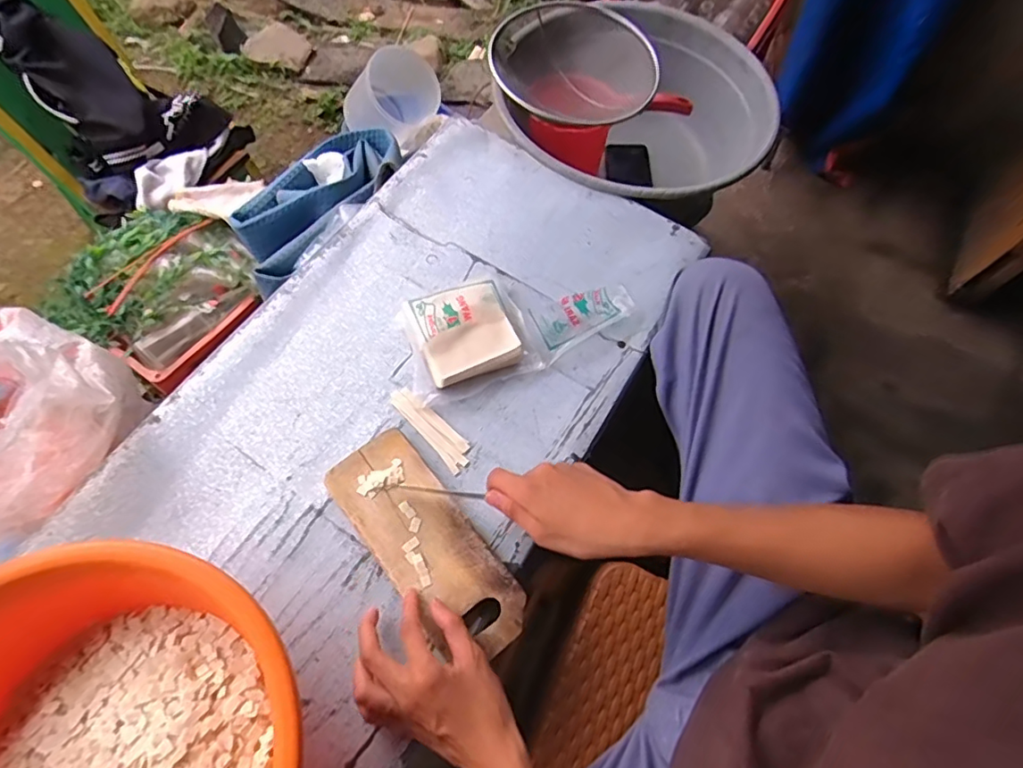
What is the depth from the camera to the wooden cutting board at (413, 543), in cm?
52.6
